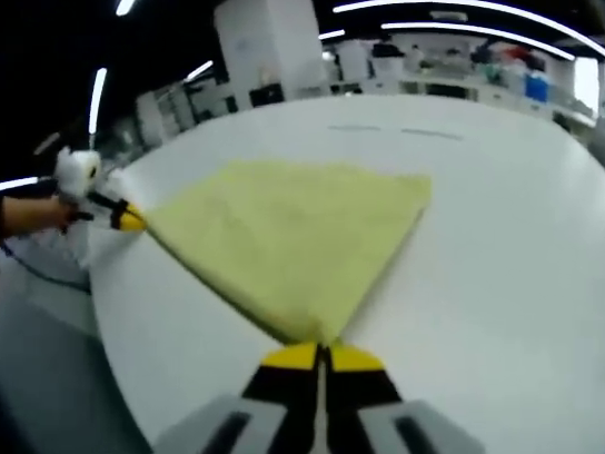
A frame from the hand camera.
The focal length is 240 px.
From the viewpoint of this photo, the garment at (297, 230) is 19.9 centimetres away.
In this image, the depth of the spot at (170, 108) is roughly 442.7 centimetres.
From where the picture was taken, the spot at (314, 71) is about 231.2 centimetres away.
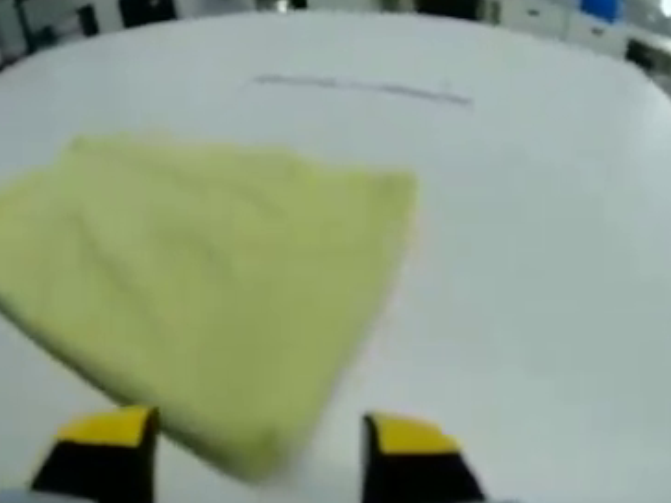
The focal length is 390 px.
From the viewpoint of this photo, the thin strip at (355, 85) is 44.1 centimetres away.
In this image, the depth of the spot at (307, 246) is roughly 21.7 centimetres.
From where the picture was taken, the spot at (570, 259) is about 20.9 centimetres away.
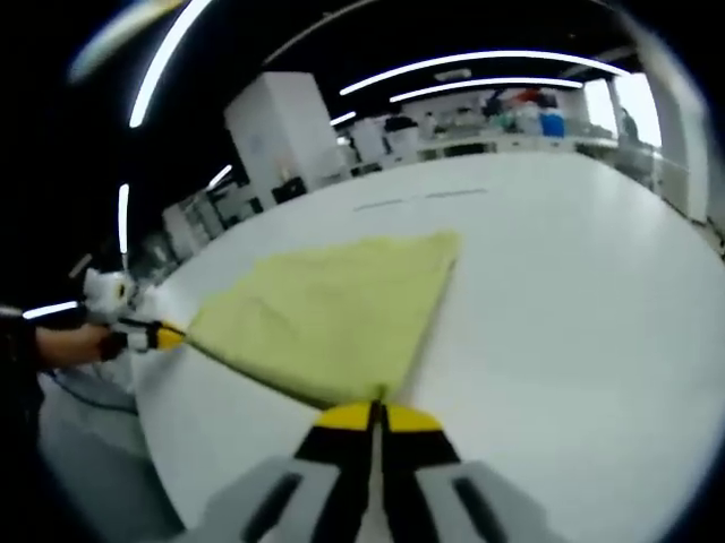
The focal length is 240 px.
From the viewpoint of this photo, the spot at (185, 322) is 34.6 centimetres away.
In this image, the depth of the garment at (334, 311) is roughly 20.6 centimetres.
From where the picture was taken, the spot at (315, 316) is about 21.0 centimetres away.
